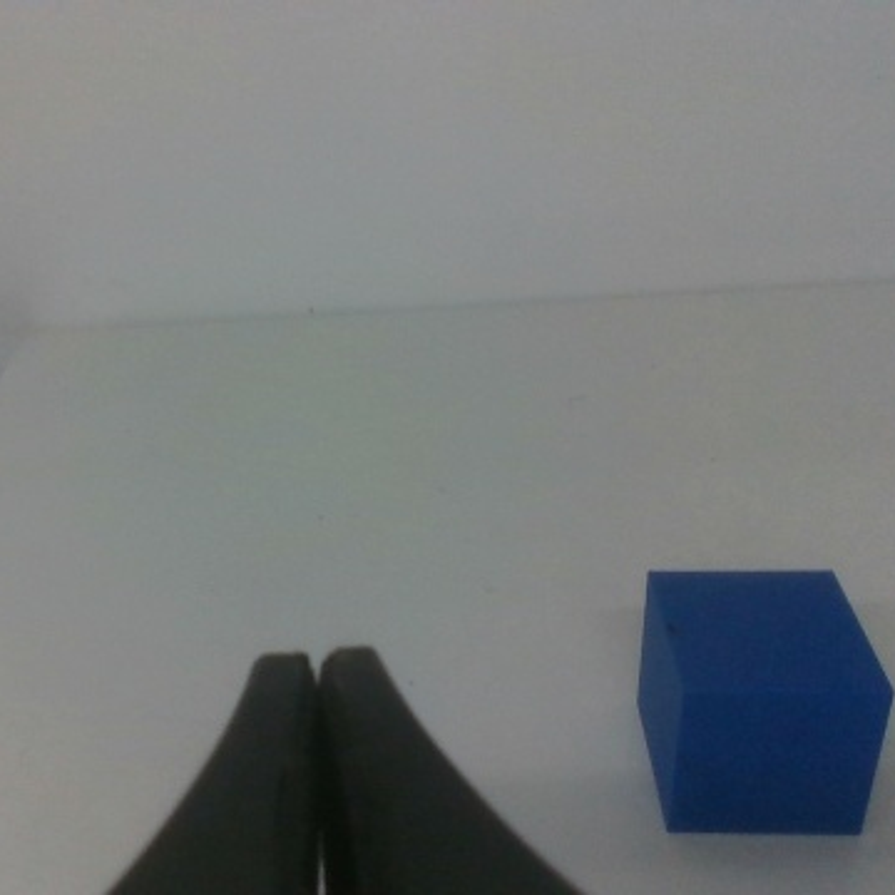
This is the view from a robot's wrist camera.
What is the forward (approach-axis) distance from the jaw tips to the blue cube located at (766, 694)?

approximately 137mm

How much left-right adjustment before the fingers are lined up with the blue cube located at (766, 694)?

113mm to the right

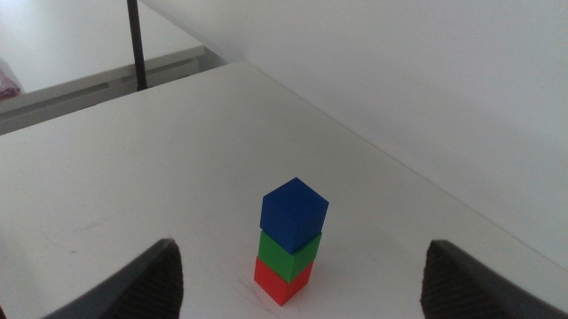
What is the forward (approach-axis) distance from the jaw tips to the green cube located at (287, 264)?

approximately 275mm

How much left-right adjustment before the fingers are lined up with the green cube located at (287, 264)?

5mm to the left

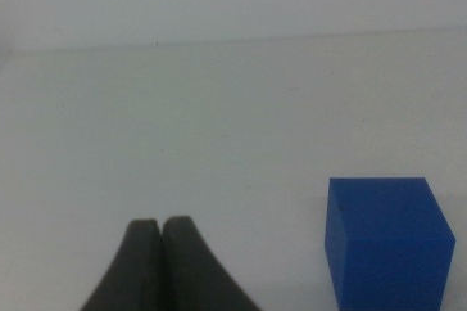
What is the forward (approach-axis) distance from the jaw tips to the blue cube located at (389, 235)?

approximately 141mm

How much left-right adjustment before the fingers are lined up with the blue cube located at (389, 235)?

112mm to the right

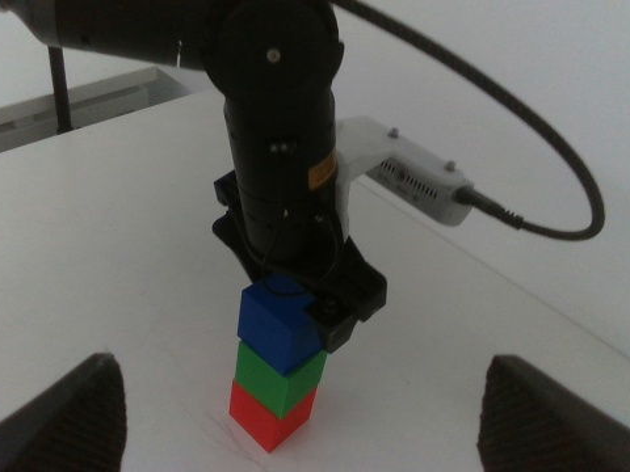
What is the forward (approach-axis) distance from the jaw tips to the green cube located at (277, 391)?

approximately 270mm

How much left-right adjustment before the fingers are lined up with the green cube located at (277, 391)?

7mm to the left

